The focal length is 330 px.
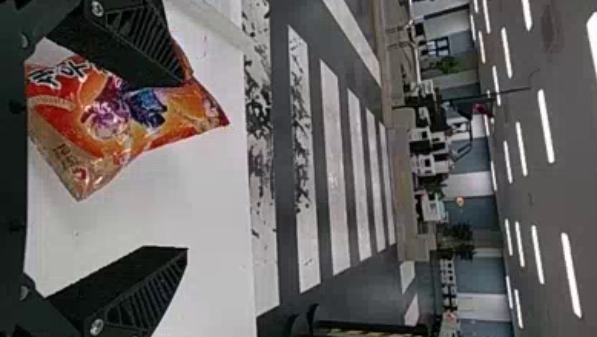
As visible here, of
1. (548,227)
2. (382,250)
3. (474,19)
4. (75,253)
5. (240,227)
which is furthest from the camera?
(474,19)

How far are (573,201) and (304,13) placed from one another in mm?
4574

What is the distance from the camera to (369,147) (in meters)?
5.127

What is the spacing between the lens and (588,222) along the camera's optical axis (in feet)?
13.716

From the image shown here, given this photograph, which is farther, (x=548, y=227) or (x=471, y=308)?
(x=471, y=308)

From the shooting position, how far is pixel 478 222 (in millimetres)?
12662

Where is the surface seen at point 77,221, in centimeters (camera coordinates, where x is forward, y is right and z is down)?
(43.0, -28.2, 6.8)

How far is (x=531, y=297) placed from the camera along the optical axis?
8.097 m

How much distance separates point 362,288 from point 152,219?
392.0cm

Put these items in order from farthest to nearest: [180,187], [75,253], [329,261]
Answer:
[329,261] → [180,187] → [75,253]

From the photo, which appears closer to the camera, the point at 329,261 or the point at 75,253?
the point at 75,253

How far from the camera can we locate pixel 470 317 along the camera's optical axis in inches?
494.71

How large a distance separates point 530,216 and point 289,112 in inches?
288.58

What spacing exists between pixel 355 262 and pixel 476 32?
12378 millimetres

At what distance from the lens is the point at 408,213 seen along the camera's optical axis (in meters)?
6.685

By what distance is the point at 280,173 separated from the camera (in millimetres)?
2494

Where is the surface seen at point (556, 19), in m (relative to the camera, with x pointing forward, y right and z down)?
(4.492, 3.581, -2.082)

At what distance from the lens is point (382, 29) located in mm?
6685

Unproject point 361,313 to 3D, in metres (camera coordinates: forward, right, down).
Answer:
(3.865, 0.732, 1.689)

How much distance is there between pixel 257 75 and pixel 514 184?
29.226 ft

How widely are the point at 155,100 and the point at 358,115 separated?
4.509 metres

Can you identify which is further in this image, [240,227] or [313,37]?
[313,37]

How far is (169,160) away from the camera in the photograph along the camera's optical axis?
0.578 meters
